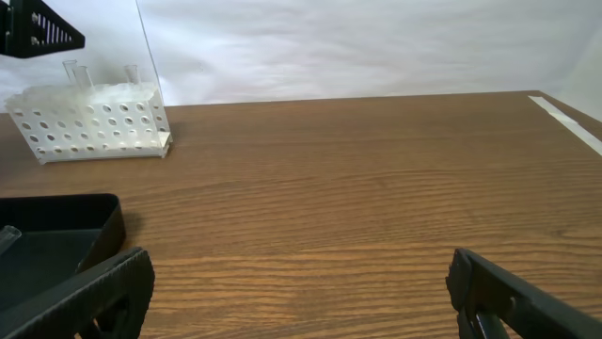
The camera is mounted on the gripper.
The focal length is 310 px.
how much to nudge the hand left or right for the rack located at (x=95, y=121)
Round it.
Left 28 cm
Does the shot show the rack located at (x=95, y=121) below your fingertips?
No
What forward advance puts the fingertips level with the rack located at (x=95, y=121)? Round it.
32 cm
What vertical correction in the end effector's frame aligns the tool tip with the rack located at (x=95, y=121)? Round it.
Down 6 cm
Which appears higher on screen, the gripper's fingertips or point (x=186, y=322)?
The gripper's fingertips
